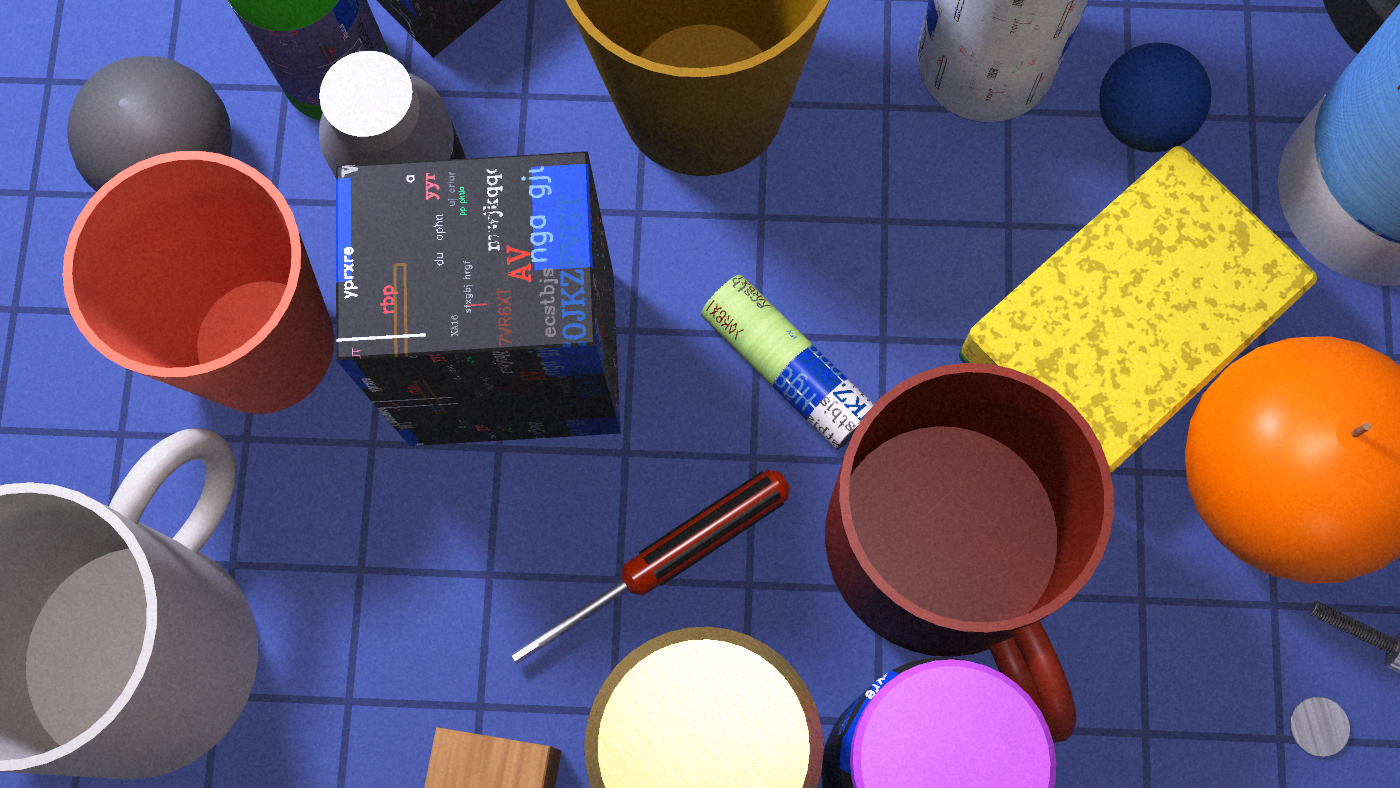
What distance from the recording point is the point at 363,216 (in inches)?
19.47

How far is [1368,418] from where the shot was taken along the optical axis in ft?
1.693

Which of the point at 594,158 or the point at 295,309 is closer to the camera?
the point at 295,309

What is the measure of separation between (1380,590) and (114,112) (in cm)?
47.3

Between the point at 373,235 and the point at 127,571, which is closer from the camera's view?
the point at 373,235

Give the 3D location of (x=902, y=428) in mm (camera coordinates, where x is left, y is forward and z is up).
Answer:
(-72, 582, -12)

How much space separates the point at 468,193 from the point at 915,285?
0.619 ft

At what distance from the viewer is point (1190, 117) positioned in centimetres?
59.0

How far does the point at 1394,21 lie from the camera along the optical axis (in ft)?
1.688

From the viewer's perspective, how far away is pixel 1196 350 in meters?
0.569

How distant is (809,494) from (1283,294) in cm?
18.0

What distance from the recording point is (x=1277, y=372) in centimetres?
53.1

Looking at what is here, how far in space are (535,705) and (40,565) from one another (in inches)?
6.88

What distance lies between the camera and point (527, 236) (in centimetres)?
49.2

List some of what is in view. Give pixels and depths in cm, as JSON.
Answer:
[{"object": "screwdriver", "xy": [680, 548], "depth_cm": 57.3}, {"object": "bolt", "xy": [1360, 633], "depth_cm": 56.6}]

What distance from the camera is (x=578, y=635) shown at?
57.9cm

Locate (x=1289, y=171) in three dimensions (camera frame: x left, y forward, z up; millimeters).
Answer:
(-216, 604, 82)
